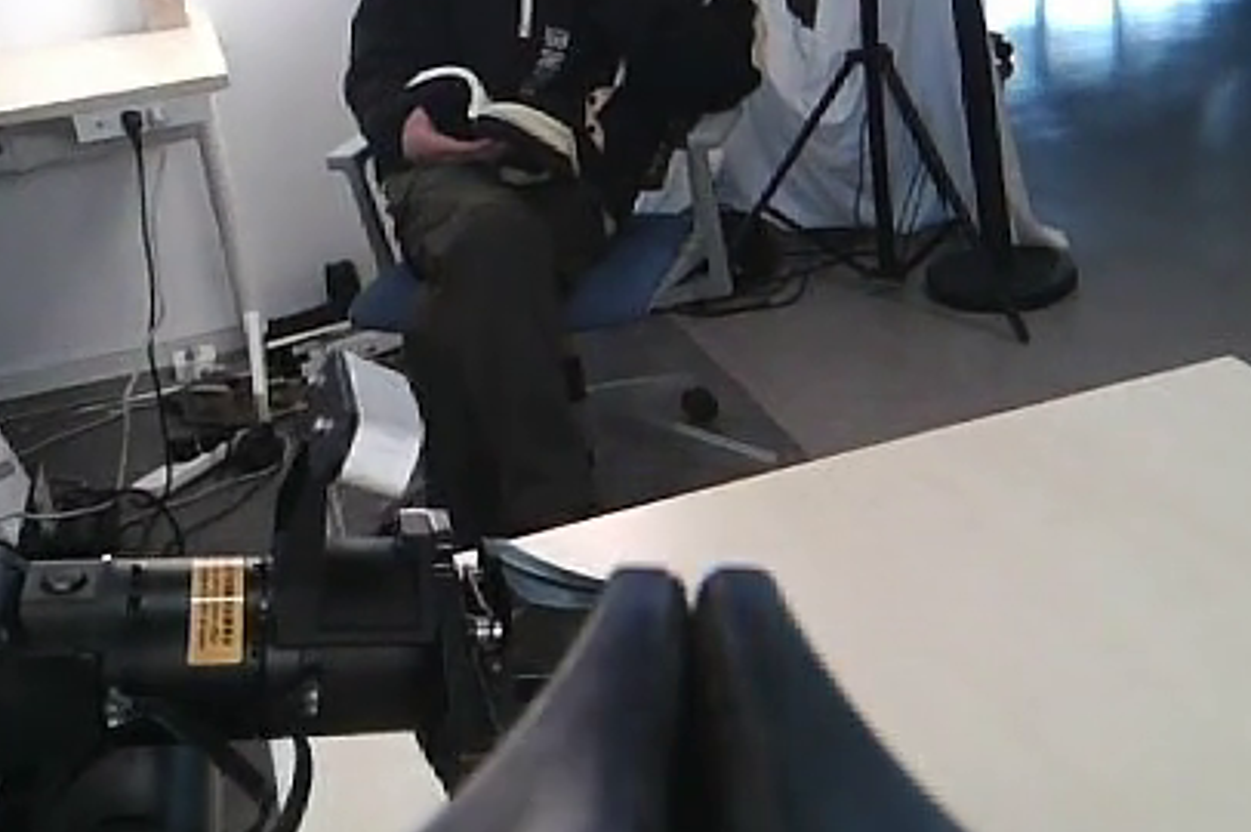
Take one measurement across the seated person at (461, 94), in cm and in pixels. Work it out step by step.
Physical span ≈ 51.0 cm
Opposite edges: (349, 51), (660, 171)
Span in the image = √((660 − 349)² + (171 − 51)²) = 333 px
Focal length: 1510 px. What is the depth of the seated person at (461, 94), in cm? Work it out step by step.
Distance = focal length × physical span ÷ span in the image = 1510 × 51.0 ÷ 333 = 231.3 cm
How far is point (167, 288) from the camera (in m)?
3.11
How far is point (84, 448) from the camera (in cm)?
300.2
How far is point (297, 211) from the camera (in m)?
3.28
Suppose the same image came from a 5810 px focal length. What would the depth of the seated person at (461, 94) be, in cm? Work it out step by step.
Distance = focal length × physical span ÷ span in the image = 5810 × 51.0 ÷ 333 = 889.8 cm
